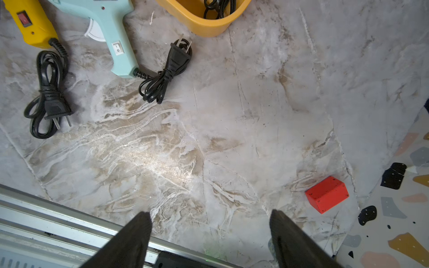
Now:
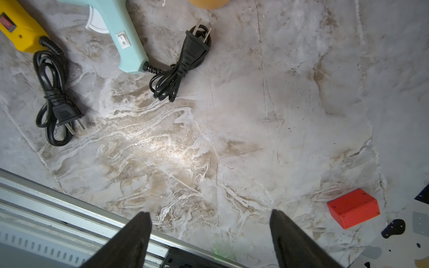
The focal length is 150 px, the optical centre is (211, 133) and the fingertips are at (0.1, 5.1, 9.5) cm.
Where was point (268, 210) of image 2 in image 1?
[253, 204]
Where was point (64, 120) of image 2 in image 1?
[52, 115]
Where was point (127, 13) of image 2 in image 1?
[122, 26]
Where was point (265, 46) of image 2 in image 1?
[237, 55]
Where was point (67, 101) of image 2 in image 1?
[60, 98]
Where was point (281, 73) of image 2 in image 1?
[252, 77]
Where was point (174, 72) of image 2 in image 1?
[161, 77]
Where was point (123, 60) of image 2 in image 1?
[116, 65]
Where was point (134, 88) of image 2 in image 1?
[124, 93]
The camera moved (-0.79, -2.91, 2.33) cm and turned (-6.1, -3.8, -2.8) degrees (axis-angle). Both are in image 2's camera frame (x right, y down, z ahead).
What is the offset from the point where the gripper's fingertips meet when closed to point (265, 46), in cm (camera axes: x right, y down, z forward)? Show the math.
Same point in image 1: (237, 55)
Lens distortion: small, but non-square pixels can throw off triangulation
Depth by eye ≈ 19.1 cm
Right of the camera ≈ 6.8 cm
Down from the camera ≈ -10.3 cm
From the fingertips = (right, down, depth) - fingertips = (6.8, -10.3, 19.1) - (0.1, 5.1, 9.5) = (6.7, -15.4, 9.6) cm
If I closed now, would that point be between the fingertips? no
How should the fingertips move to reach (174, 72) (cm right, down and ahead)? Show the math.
Same point in image 1: (161, 77)
Lens distortion: small
Corrected for the turn = (161, 77) rotated by (6.1, 3.8, 2.8) degrees = (173, 57)
Parallax in y = 57 - 72 = -15 px
Pixels from centre = 57 - 133 = -76 px
Depth = (focal length · move down - pixels from centre · move ahead) / parallax = (150 · (-2.91) - (-76) · 2.33) / (-15) = (-436.5 - (-177.08)) / (-15) = -259.42 / (-15) = 17.3 cm
Right of the camera ≈ -4.2 cm
Down from the camera ≈ -6.6 cm
From the fingertips = (right, down, depth) - fingertips = (-4.2, -6.6, 17.3) - (0.1, 5.1, 9.5) = (-4.3, -11.7, 7.8) cm
If I closed now, would that point be between the fingertips? no
